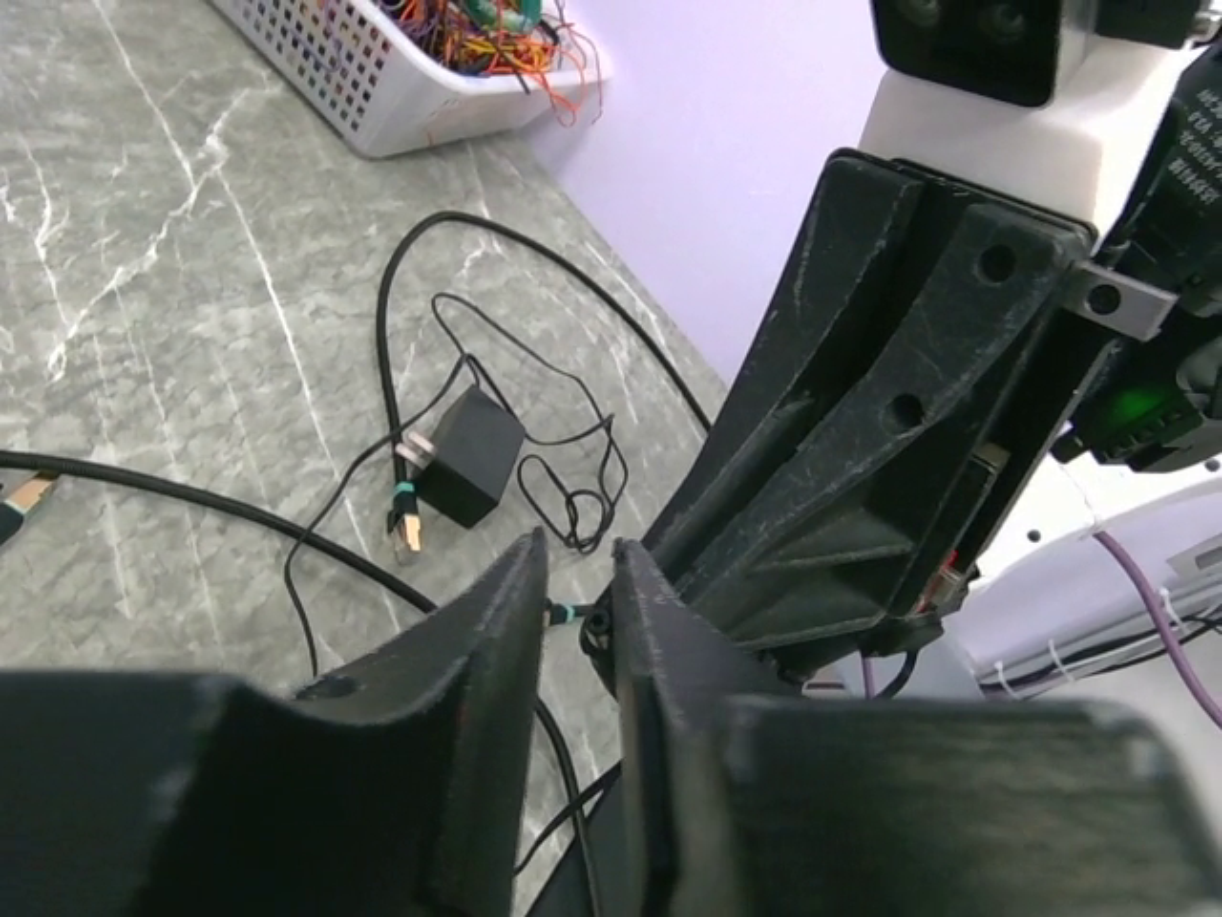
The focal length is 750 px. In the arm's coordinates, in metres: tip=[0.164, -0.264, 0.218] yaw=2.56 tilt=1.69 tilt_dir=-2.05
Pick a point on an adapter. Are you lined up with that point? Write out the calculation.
Adapter: pixel (478, 438)
Going straight down, the gripper lands at: (217, 849)
Gap right in the picture ≈ 0.045 m
Gap up in the picture ≈ 0.221 m
Picture right, in the arm's axes = (cos(yaw), sin(yaw)) = (cos(2.56), sin(2.56)) = (-0.836, 0.549)
Picture up, in the arm's axes = (-sin(yaw), cos(yaw)) = (-0.549, -0.836)
Move = gap right × picture right + gap up × picture up = 0.045 × (-0.836, 0.549) + 0.221 × (-0.549, -0.836) = (-0.159, -0.160) m
Target = tip + move = (0.164, -0.264) + (-0.159, -0.160) = (0.005, -0.424) m
Distance to move = √((-0.159)² + (-0.160)²) = 0.226 m
Lined up (within 0.02 m)? 0.226 ≥ 0.02, so no
